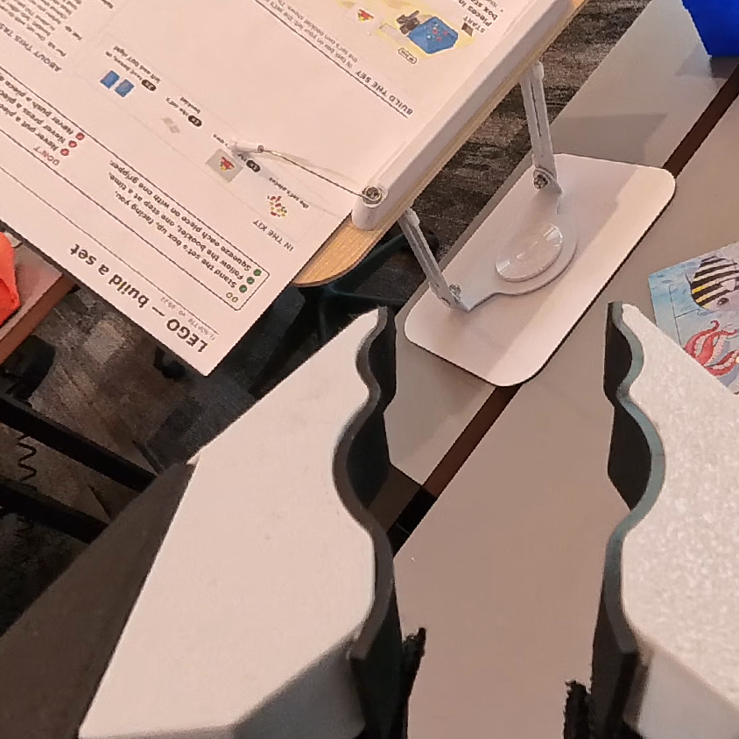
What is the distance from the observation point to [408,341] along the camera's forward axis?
621 mm

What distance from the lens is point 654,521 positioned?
0.256ft

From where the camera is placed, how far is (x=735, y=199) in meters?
0.483

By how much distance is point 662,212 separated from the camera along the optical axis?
520 millimetres

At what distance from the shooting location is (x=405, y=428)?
0.562 meters

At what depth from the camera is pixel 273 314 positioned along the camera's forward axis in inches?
93.72

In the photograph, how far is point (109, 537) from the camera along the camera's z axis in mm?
88

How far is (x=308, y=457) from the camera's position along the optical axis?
3.80 inches
